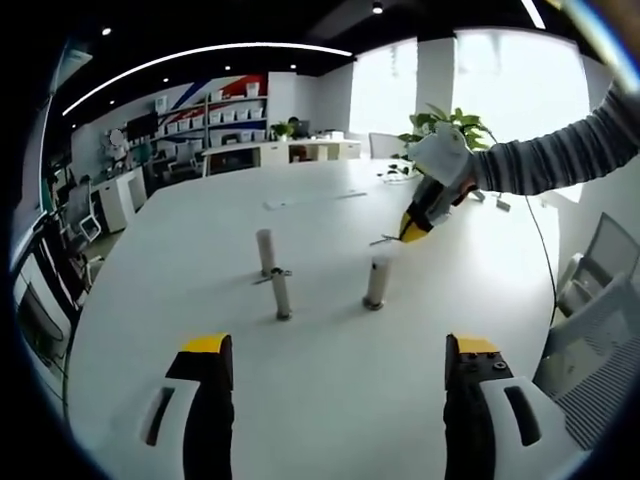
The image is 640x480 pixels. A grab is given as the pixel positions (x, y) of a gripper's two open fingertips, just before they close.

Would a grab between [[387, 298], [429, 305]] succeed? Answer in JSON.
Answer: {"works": false, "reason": "misses"}

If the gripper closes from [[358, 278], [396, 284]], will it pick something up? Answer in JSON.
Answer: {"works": true}

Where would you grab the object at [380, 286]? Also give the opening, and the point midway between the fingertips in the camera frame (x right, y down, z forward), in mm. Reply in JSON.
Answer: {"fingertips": [[359, 278], [395, 286]], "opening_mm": 42, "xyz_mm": [50, 42, 230]}

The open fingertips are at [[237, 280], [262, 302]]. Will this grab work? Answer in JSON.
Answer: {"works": false, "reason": "misses"}

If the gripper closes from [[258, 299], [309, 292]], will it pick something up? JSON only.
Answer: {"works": true}

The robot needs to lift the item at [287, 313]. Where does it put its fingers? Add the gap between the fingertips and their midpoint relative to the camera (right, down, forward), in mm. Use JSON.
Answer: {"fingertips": [[266, 284], [297, 306]], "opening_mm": 48, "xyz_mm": [-54, 52, 209]}

